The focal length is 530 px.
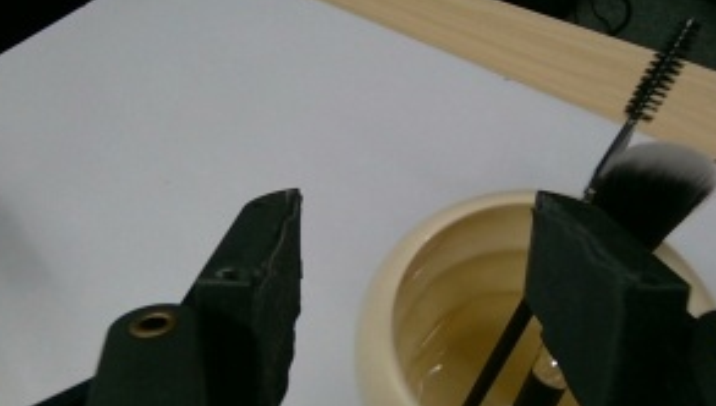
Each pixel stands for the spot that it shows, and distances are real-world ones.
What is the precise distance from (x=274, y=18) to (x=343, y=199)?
206 mm

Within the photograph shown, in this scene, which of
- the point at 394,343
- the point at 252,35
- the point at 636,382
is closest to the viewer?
the point at 636,382

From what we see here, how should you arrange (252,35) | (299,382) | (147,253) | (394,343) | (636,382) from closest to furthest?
(636,382), (394,343), (299,382), (147,253), (252,35)

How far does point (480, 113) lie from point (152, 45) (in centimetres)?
29.0

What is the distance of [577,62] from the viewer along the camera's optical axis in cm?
36.8

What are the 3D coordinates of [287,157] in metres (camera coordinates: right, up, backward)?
(-0.045, 0.029, -0.334)

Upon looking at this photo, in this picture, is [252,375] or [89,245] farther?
[89,245]

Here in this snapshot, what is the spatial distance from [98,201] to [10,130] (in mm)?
135

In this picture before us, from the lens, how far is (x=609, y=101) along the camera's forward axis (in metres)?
0.341

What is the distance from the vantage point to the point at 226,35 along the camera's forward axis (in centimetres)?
43.4

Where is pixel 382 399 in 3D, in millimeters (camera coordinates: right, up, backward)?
(7, -53, -143)

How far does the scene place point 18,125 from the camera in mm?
417

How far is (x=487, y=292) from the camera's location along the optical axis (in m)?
0.207

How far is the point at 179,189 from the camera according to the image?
338 mm

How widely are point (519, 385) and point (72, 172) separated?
1.052 feet

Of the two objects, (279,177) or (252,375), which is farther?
(279,177)

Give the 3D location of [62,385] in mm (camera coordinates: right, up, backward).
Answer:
(-151, -93, -272)

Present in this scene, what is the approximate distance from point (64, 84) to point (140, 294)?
24.1 centimetres

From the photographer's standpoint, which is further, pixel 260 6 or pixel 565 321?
pixel 260 6

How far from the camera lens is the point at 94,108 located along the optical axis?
1.347 ft

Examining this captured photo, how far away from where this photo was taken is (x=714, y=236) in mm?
247

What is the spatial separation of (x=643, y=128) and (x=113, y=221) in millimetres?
334

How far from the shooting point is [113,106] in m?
0.407
